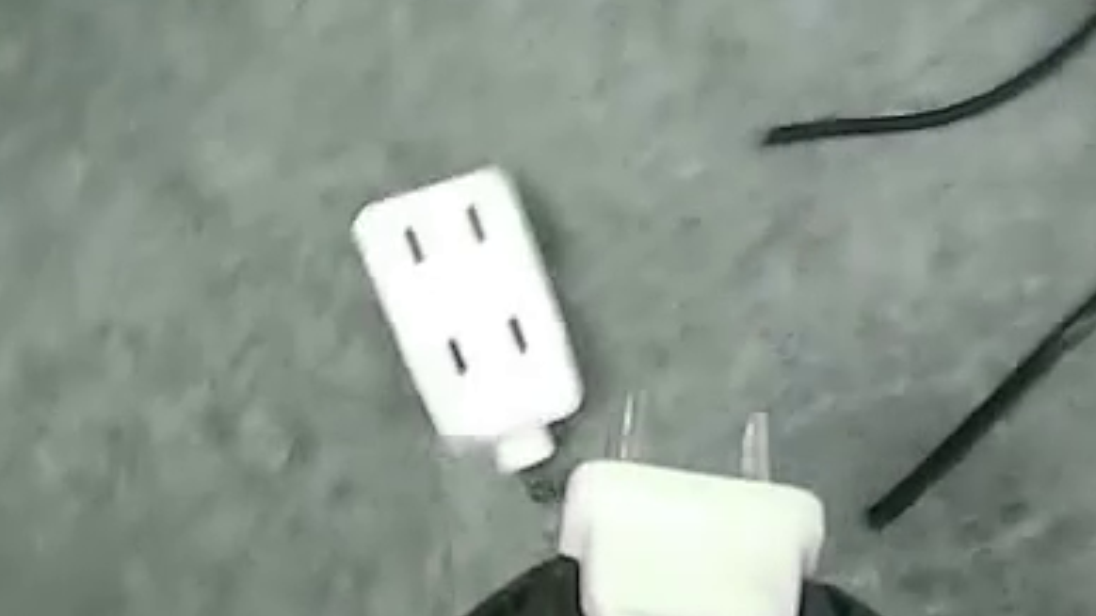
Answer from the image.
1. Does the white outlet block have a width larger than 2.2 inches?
No.
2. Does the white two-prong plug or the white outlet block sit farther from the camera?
white outlet block
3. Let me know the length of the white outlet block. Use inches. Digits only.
2.3
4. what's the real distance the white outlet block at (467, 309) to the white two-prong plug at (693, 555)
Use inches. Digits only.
5.1
